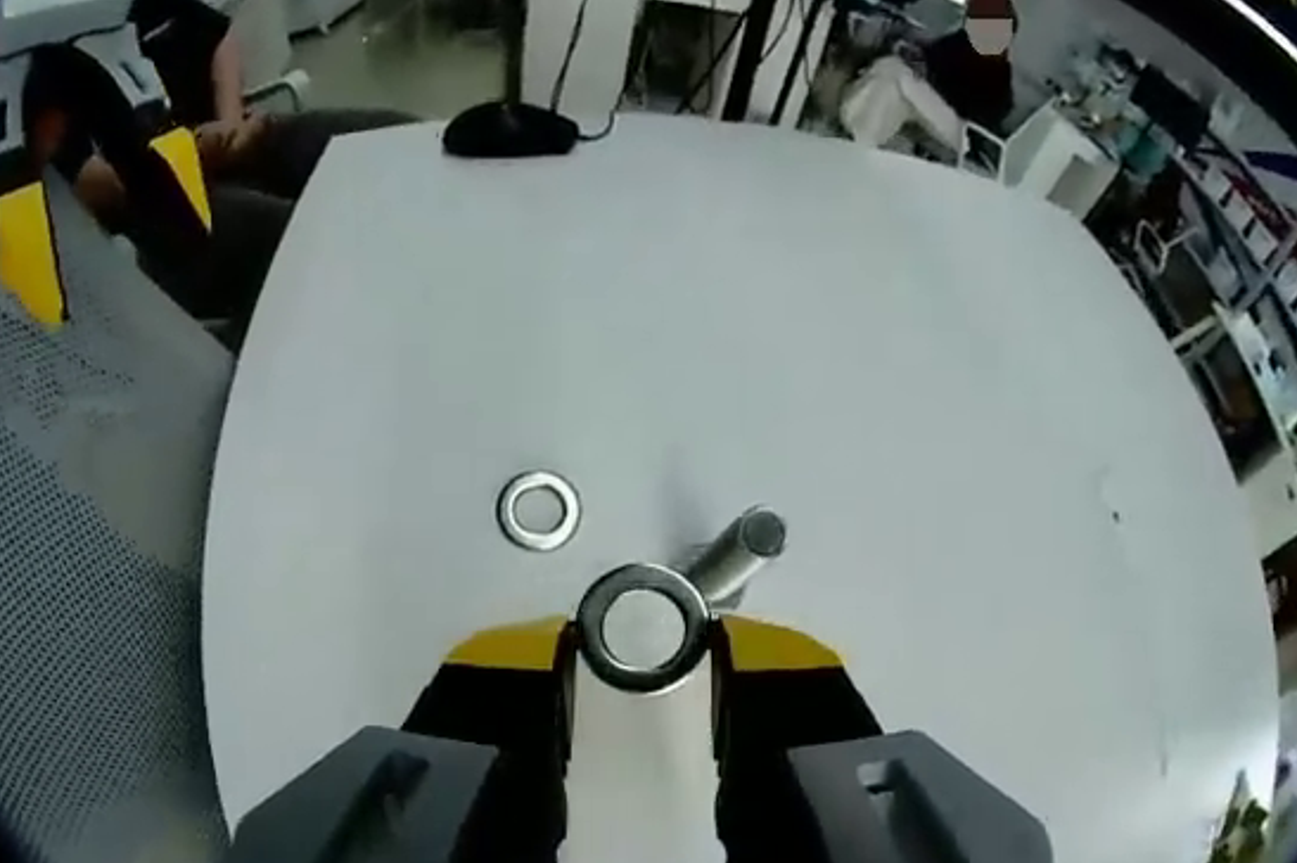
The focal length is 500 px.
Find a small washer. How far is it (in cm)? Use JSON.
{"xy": [539, 480], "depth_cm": 22.1}
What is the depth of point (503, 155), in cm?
36.6
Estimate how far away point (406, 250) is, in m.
0.297
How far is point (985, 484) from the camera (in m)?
0.255
